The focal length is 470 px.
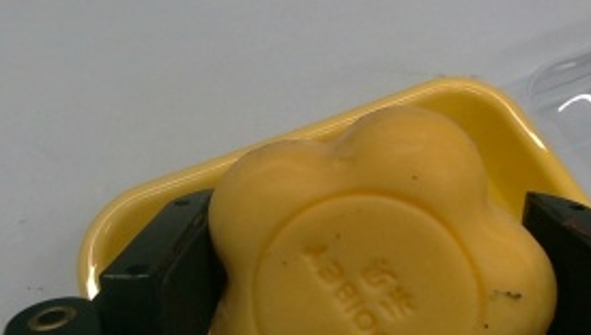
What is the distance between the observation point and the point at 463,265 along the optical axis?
0.06 meters

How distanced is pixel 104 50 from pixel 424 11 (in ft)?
0.44

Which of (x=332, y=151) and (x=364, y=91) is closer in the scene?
(x=332, y=151)

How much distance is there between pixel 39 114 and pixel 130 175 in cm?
4.6

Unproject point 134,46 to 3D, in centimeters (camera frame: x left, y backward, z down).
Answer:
(6.6, -19.9, -4.9)

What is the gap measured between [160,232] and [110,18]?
16.0 cm

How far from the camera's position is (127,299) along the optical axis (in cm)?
6.4

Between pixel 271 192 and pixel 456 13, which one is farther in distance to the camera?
pixel 456 13

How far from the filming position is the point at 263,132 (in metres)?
0.18

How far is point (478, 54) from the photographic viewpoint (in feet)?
0.62

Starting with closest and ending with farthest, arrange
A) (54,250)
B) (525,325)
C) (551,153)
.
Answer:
(525,325)
(551,153)
(54,250)

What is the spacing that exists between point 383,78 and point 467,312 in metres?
0.14

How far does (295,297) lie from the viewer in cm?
6.5

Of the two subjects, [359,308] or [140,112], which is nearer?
[359,308]

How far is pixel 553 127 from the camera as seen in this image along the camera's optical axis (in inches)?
6.75

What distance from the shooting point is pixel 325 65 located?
19.0cm

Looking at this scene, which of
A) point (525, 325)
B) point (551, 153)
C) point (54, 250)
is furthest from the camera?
point (54, 250)

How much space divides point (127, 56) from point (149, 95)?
0.02 metres

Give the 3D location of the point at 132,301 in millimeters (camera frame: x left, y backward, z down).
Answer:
(22, -64, 18)

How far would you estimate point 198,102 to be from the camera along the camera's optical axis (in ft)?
0.60

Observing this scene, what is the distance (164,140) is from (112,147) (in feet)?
0.06

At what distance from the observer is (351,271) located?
0.212ft

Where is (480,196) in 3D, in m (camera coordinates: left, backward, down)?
(-0.028, -0.069, 0.004)
